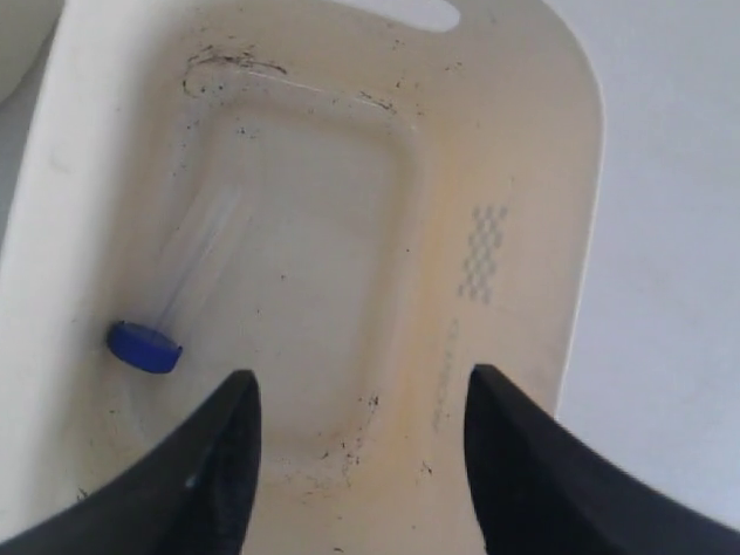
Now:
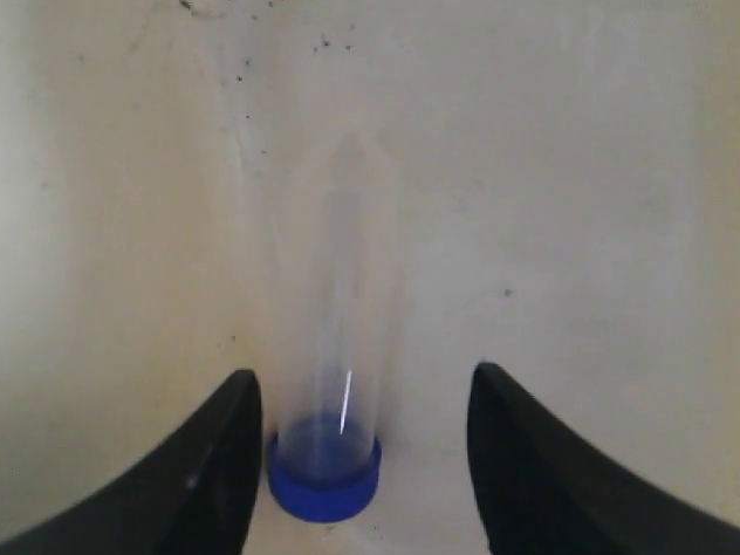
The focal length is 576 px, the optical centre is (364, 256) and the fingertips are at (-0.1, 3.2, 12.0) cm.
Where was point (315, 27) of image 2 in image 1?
[240, 122]
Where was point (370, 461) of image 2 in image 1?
[178, 350]
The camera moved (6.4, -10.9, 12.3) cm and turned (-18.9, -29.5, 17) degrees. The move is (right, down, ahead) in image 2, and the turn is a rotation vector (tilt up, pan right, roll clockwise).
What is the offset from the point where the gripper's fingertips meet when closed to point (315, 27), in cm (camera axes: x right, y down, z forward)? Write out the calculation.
Match in image 1: (240, 122)
Lens distortion: small
Corrected for the turn = (240, 122) rotated by (18.9, 29.5, -17) degrees = (474, -103)
Shift in x = 474 - 315 = 159 px
Pixels from centre = 474 - 364 = 110 px
Depth = (focal length * move right - pixels from centre * move ahead) / shift = (576 * 6.4 - 110 * 12.3) / 159 = (3686.4 - 1353) / 159 = 2333.4 / 159 = 14.7 cm
Right of the camera = (x - centre x) * depth / focal length = (315 - 364) * 14.7 / 576 = -1.3 cm
Down from the camera = (y - centre y) * depth / focal length = (27 - 256) * 14.7 / 576 = -5.8 cm
Offset = (right, down, depth) - fingertips = (-1.3, -5.8, 14.7) - (-0.1, 3.2, 12.0) = (-1.2, -9.0, 2.7) cm
Between the fingers? no
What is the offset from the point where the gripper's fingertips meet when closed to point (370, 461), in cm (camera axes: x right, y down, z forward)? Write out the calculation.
Match in image 1: (178, 350)
Lens distortion: small
Corrected for the turn = (178, 350) rotated by (18.9, 29.5, -17) degrees = (487, 161)
Shift in y = 161 - 461 = -300 px
Pixels from centre = 161 - 256 = -95 px
Depth = (focal length * move down - pixels from centre * move ahead) / shift = (576 * (-10.9) - (-95) * 12.3) / (-300) = (-6278.4 - (-1168.5)) / (-300) = -5109.9 / (-300) = 17.0 cm
Right of the camera = (x - centre x) * depth / focal length = (370 - 364) * 17.0 / 576 = 0.2 cm
Down from the camera = (y - centre y) * depth / focal length = (461 - 256) * 17.0 / 576 = 6.1 cm
Offset = (right, down, depth) - fingertips = (0.2, 6.1, 17.0) - (-0.1, 3.2, 12.0) = (0.3, 2.9, 5.0) cm
Between the fingers? no
